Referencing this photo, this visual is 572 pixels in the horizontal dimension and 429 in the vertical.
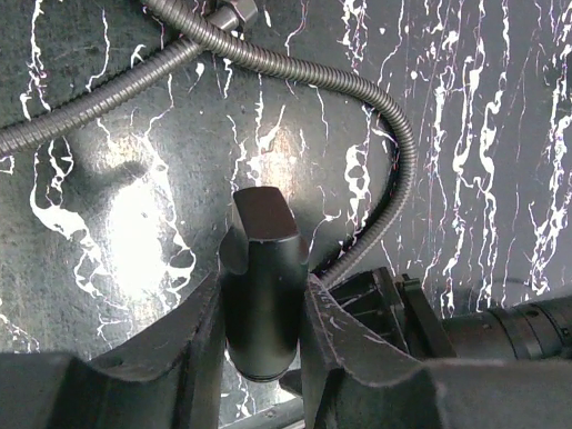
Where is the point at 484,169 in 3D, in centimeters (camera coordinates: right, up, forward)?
(19.8, 4.5, 44.0)

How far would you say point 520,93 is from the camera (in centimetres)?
44.9

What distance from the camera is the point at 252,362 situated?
5.03 inches

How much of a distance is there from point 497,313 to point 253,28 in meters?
0.228

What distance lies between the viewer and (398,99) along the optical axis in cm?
36.0

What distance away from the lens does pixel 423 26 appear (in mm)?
361

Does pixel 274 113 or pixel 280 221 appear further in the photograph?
pixel 274 113

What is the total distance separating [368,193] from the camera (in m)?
0.360

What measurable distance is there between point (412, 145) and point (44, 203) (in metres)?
0.284

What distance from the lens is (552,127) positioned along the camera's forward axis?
493mm

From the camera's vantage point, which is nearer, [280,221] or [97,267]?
[280,221]

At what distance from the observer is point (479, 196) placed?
1.450 ft

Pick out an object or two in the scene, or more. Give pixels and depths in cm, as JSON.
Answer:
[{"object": "smooth dark cylindrical end fitting", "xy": [264, 230], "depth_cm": 10.8}, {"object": "small hex nut", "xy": [232, 7], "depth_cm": 25.0}]

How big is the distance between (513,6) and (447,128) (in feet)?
0.457

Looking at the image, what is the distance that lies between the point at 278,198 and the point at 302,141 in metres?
0.203

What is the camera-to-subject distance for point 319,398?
0.083 meters

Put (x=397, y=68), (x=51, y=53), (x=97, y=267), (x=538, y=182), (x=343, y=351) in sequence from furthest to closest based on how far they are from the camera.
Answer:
(x=538, y=182)
(x=397, y=68)
(x=97, y=267)
(x=51, y=53)
(x=343, y=351)

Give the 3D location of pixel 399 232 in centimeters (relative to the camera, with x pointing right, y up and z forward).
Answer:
(10.0, -1.6, 38.8)
